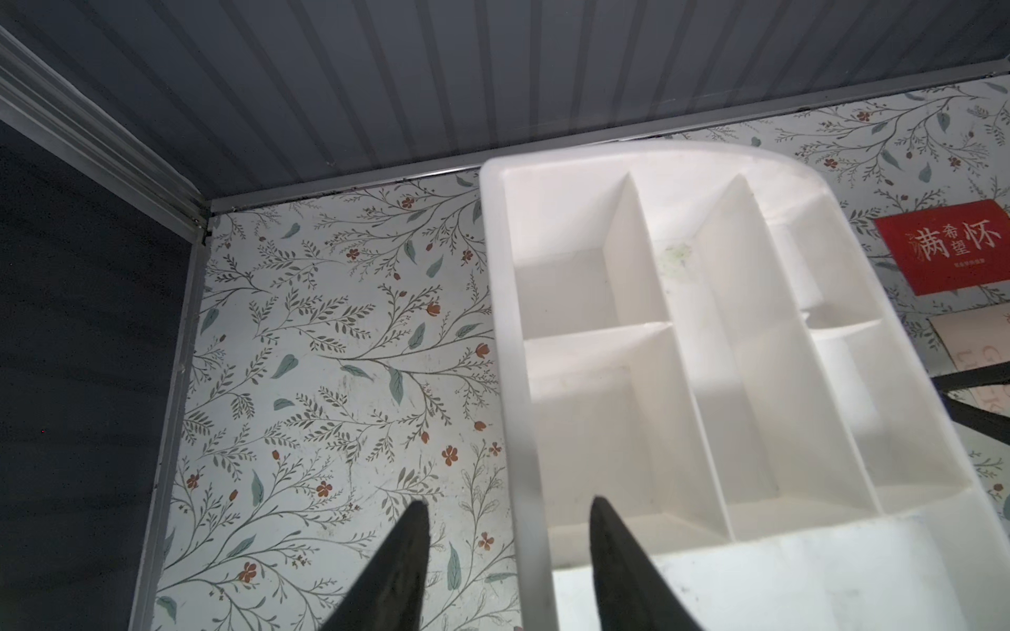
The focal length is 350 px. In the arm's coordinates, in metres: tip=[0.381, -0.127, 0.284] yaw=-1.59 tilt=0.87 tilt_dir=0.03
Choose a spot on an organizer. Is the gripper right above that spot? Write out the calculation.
Organizer: at (513, 328)
Where the gripper would land: (507, 510)
Offset right in the picture ≈ 0.003 m
Offset up in the picture ≈ 0.053 m
Picture right, in the arm's axes = (cos(yaw), sin(yaw)) = (cos(-1.59), sin(-1.59)) = (-0.019, -1.000)
Picture up, in the arm's axes = (-sin(yaw), cos(yaw)) = (1.000, -0.019)
Move = offset right * picture right + offset up * picture up = 0.003 * (-0.019, -1.000) + 0.053 * (1.000, -0.019) = (0.053, -0.004) m
Target = tip + move = (0.381, -0.127) + (0.053, -0.004) = (0.434, -0.131) m
Distance to move = sqrt(0.053^2 + (-0.004)^2) = 0.053 m
Lined up (within 0.02 m)? 0.053 >= 0.02, so no
